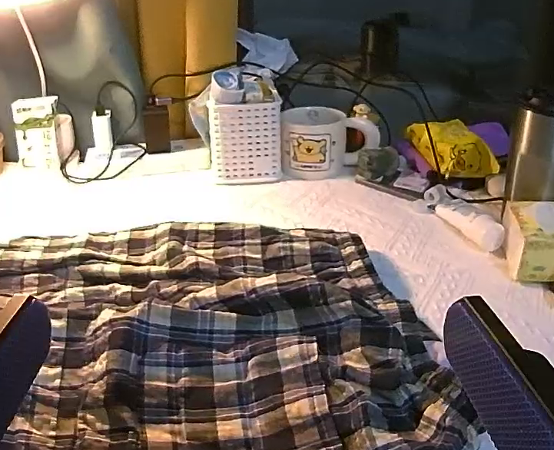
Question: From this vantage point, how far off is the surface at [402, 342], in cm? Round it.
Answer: 31 cm

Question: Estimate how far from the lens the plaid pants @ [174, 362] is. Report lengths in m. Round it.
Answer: 0.33 m

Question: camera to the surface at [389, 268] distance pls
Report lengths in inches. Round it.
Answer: 19 in

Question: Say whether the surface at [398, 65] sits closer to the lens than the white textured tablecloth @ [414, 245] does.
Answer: no

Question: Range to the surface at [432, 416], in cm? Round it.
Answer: 27 cm

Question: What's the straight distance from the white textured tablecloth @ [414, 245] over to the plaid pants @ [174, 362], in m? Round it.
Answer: 0.30 m

